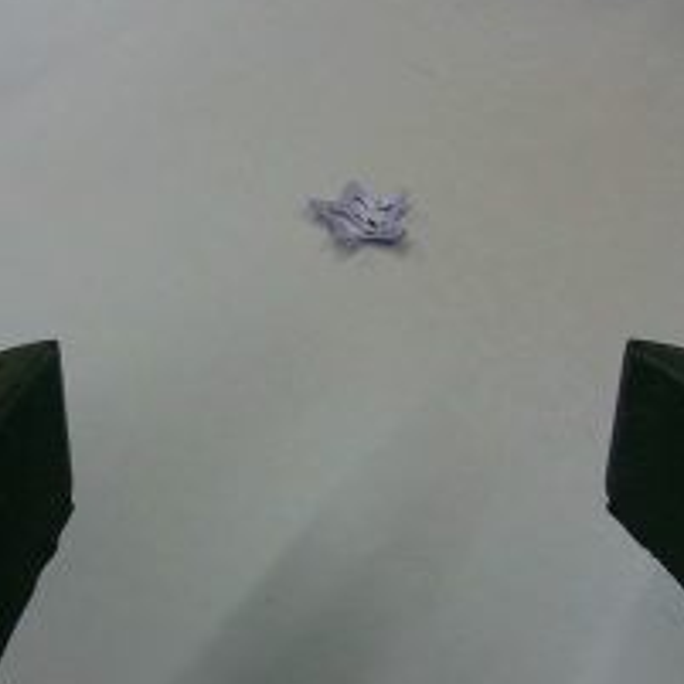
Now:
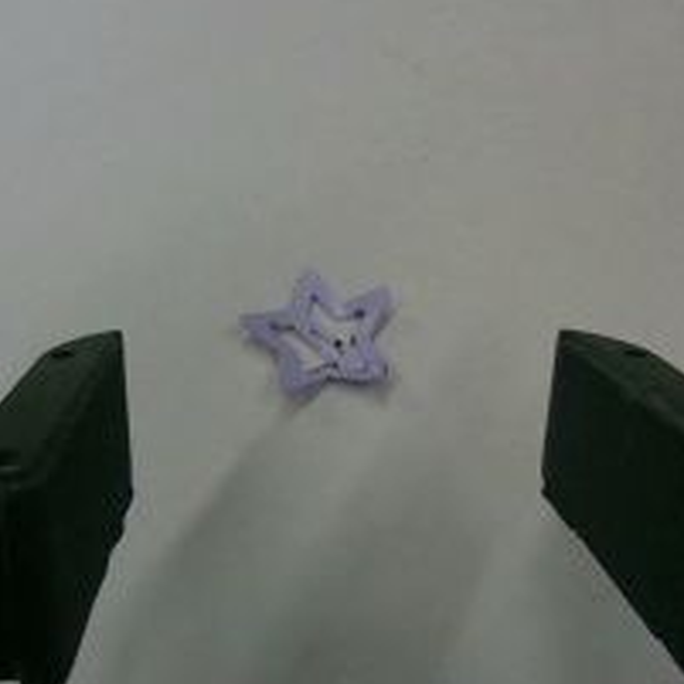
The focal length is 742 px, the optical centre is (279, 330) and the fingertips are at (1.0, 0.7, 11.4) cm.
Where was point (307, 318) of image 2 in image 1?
[352, 207]
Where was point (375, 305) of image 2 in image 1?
[397, 201]
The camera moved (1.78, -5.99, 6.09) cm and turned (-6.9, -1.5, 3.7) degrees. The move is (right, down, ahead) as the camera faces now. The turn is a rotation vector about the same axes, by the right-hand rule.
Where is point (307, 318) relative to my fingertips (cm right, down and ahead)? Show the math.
Same point in image 1: (352, 207)
Lens distortion: small
Corrected for the turn = (352, 207) rotated by (6.9, 1.5, -3.7) degrees = (363, 107)
Shift in y = 107 − 318 = -211 px
Pixels from centre = 107 − 330 = -223 px
Depth = (focal length × move down − pixels from centre × move ahead) / shift = (742 × (-5.99) − (-223) × 6.09) / (-211) = (-4444.58 − (-1358.07)) / (-211) = -3086.51 / (-211) = 14.6 cm
Right of the camera = (x − centre x) × depth / focal length = (307 − 279) × 14.6 / 742 = 0.6 cm
Down from the camera = (y − centre y) × depth / focal length = (318 − 330) × 14.6 / 742 = -0.2 cm
From the fingertips = (right, down, depth) − fingertips = (0.6, -0.2, 14.6) − (1.0, 0.7, 11.4) = (-0.4, -0.9, 3.2) cm
Between the fingers? no
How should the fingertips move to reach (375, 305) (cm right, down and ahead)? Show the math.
Same point in image 1: (397, 201)
Lens distortion: small
Corrected for the turn = (397, 201) rotated by (6.9, 1.5, -3.7) degrees = (409, 97)
Shift in y = 97 − 305 = -208 px
Pixels from centre = 97 − 330 = -233 px
Depth = (focal length × move down − pixels from centre × move ahead) / shift = (742 × (-5.99) − (-233) × 6.09) / (-208) = (-4444.58 − (-1418.97)) / (-208) = -3025.61 / (-208) = 14.5 cm
Right of the camera = (x − centre x) × depth / focal length = (375 − 279) × 14.5 / 742 = 1.9 cm
Down from the camera = (y − centre y) × depth / focal length = (305 − 330) × 14.5 / 742 = -0.5 cm
From the fingertips = (right, down, depth) − fingertips = (1.9, -0.5, 14.5) − (1.0, 0.7, 11.4) = (0.9, -1.2, 3.1) cm
Between the fingers? no
